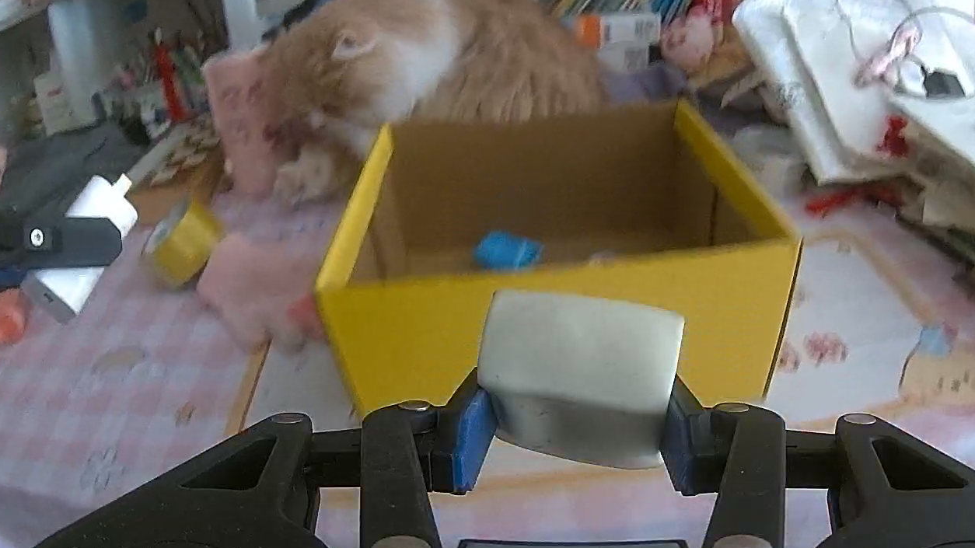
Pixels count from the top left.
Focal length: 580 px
Considering only width, is the pale rounded block at (578, 376) too wide to pass between fingers opened to 2cm? (Y/N)
Answer:
Y
compared to the pale rounded block at (578, 376), is the yellow box at (648, 186) closer to or farther from the camera?
Answer:
Farther
Which is it for the pale rounded block at (578, 376) to reach the yellow tape roll at (190, 232): farther from the camera, or closer to it?
Answer:
Farther
Pretend the robot grabs the pale rounded block at (578, 376) and brings it to the fluffy orange cat at (405, 47). Does the gripper carry it left or right in the frame?
Answer:
Left
Which direction, right or left, gets the yellow box at (648, 186) over to the fluffy orange cat at (405, 47)?
Answer:
Left
To reach the yellow tape roll at (190, 232), which way would the pale rounded block at (578, 376) need to slide across the image, right or left?
Answer:
Left
Does moving the pale rounded block at (578, 376) to where the fluffy orange cat at (405, 47) is mean moving it farther from the camera or closer to the camera?
Answer:
Farther
